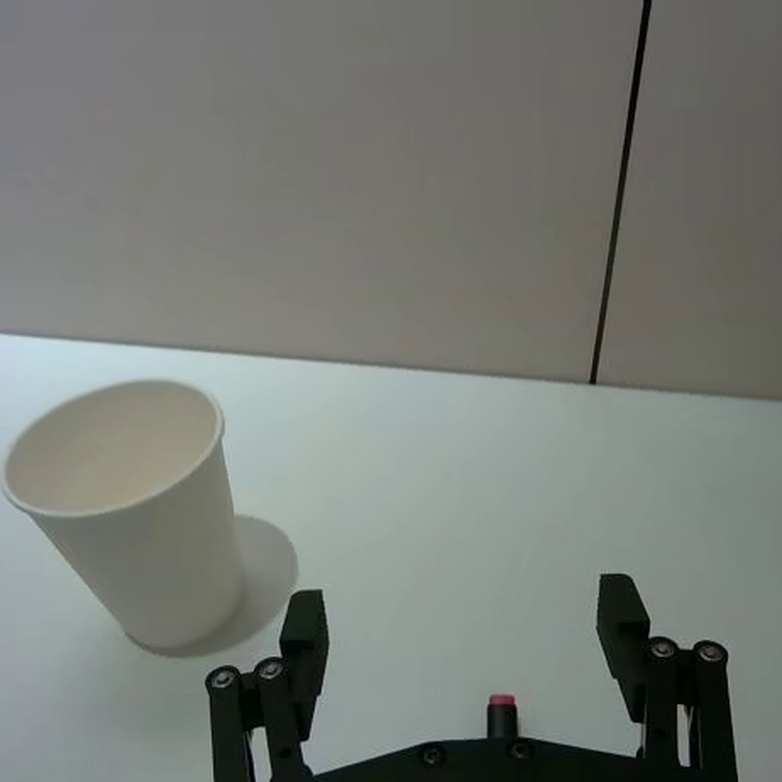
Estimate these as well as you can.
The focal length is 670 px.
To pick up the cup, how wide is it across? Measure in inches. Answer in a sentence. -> The true width of the cup is 3.2 inches.
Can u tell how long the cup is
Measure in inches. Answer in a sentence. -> The longest measurement of the cup is around 4.8 inches.
